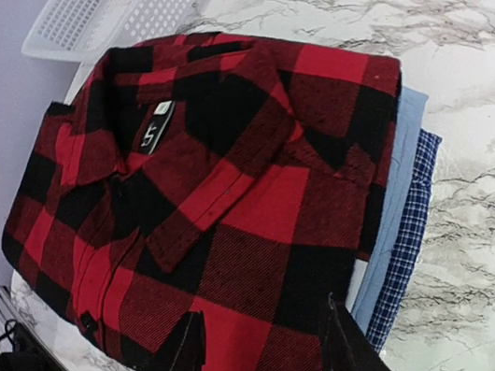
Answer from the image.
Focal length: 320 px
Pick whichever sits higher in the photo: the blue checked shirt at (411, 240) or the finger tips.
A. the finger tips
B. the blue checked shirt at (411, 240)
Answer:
B
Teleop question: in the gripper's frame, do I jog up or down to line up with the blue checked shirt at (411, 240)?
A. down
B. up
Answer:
A
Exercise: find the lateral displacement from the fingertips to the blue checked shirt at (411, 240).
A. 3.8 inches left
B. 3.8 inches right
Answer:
B
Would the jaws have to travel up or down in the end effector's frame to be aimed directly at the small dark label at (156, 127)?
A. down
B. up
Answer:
B
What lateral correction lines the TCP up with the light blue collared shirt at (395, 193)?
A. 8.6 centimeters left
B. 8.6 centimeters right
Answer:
B
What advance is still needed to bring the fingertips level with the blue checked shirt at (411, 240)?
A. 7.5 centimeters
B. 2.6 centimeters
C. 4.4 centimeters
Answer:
A
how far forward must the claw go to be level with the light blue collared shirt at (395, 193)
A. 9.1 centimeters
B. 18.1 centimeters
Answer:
A
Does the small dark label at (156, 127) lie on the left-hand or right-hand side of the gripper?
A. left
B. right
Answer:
A
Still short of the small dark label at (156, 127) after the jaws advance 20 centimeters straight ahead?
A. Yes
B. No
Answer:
B
